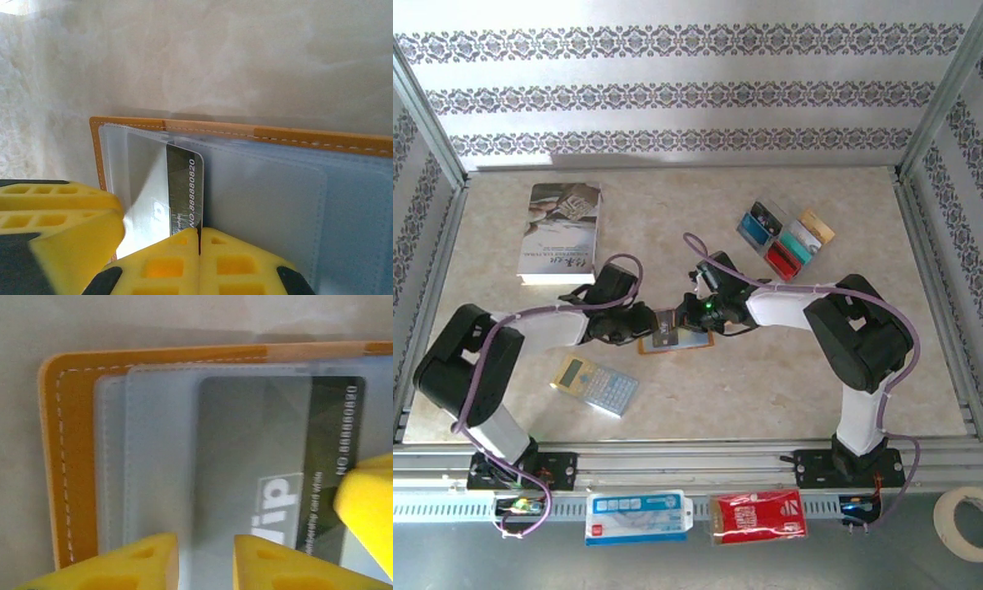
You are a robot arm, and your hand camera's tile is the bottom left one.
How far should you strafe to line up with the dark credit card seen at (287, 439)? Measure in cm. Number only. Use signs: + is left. -2.3
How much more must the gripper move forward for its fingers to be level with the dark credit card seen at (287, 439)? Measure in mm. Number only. 24
